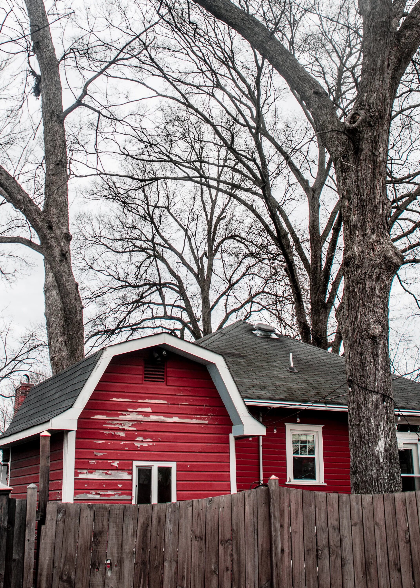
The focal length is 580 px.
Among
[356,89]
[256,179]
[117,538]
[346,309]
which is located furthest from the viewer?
[256,179]

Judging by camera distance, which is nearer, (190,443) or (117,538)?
(117,538)

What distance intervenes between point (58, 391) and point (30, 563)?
4405 mm

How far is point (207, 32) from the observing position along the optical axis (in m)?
15.1

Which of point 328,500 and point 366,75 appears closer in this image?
point 328,500

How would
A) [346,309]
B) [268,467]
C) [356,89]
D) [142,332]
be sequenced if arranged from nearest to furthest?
1. [346,309]
2. [268,467]
3. [356,89]
4. [142,332]

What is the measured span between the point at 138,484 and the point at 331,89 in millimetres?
16691

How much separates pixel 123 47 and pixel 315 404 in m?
10.1

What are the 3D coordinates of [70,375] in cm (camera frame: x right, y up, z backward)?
(-235, -137, -970)

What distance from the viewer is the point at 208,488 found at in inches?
390

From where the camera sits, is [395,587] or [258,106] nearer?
[395,587]

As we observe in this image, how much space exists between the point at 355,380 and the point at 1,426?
52.3 meters

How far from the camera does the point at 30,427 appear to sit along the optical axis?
889 cm

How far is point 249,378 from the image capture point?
44.3 feet

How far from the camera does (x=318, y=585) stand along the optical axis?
227 inches

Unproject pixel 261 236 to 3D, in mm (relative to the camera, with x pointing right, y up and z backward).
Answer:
(1947, 2179, -21703)

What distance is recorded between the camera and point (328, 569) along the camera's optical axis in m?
5.83

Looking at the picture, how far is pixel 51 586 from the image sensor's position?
5.52 m

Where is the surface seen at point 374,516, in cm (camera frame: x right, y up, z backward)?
(173, -234, -606)

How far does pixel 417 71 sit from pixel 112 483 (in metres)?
9.70

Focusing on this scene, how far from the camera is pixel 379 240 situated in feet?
28.2

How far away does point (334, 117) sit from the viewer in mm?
9648

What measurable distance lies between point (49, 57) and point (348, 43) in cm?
965
